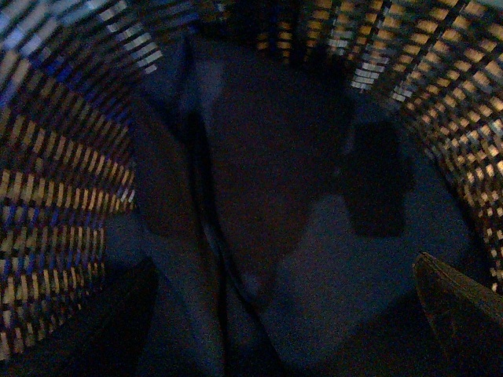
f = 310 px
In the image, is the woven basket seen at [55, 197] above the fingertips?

Yes.

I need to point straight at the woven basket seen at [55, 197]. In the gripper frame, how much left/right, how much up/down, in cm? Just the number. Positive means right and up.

[-14.1, -3.9]

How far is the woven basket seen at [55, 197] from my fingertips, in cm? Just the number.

18.0

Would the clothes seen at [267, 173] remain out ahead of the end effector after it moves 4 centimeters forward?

Yes.

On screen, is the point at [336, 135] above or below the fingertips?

Above.

